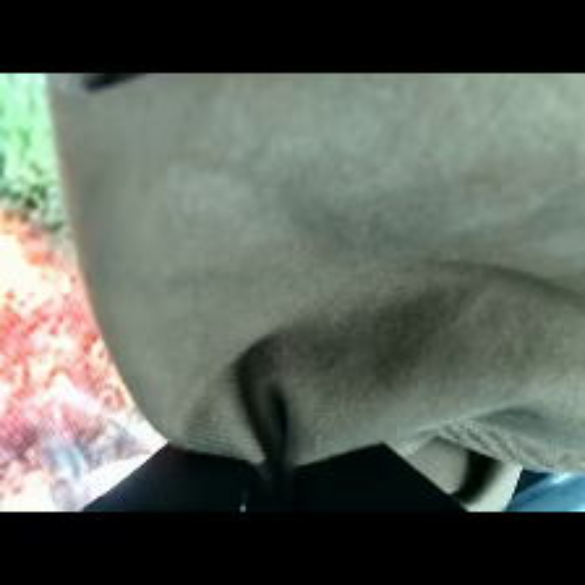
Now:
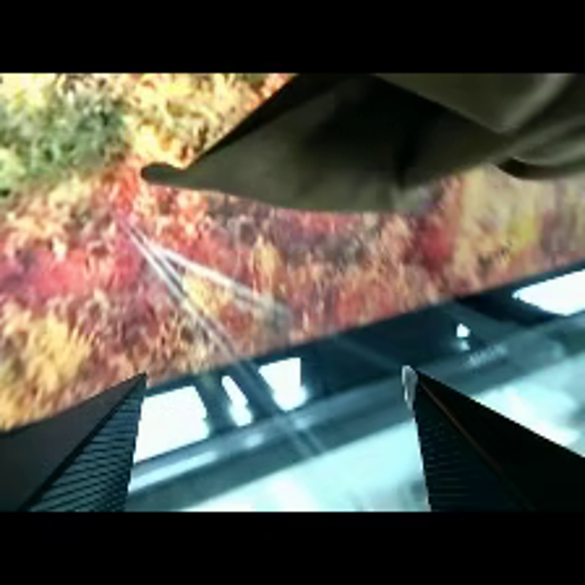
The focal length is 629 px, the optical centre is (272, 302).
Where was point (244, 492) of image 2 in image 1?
out of view
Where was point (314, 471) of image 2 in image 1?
out of view
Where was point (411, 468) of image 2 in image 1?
out of view
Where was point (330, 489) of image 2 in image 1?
out of view
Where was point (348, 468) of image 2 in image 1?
out of view
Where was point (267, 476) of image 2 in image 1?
out of view
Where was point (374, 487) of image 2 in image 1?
out of view
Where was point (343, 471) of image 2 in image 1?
out of view
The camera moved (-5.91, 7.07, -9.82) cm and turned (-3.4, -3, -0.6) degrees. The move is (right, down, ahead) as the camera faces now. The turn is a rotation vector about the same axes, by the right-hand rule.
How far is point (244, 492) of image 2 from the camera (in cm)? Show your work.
In image 1: out of view, so can't triangulate
Depth ~ 30.9 cm
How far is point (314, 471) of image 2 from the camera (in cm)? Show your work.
In image 1: out of view, so can't triangulate
Depth ~ 32.6 cm
